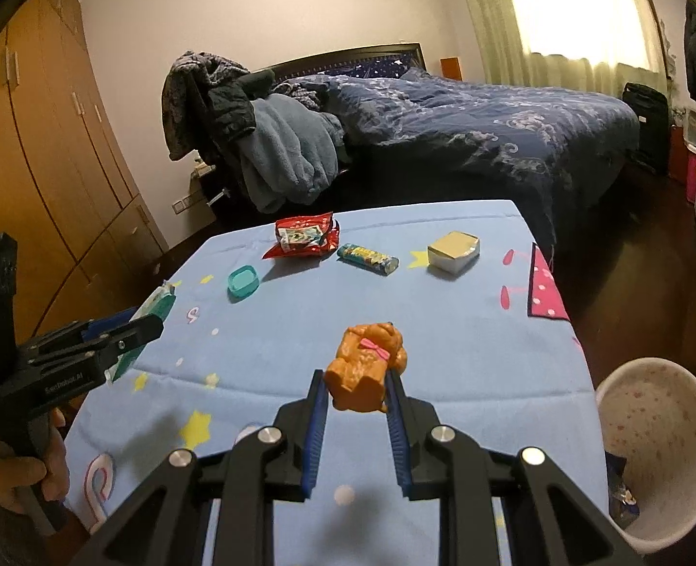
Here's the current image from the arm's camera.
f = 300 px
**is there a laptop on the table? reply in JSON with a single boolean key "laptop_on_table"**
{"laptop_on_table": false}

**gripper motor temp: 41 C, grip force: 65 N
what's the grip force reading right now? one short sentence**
The grip force reads 65 N.

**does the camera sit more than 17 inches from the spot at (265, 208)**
Yes

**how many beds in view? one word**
One

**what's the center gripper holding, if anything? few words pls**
orange-brown bear figure with pink bow

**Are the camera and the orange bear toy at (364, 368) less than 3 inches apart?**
No

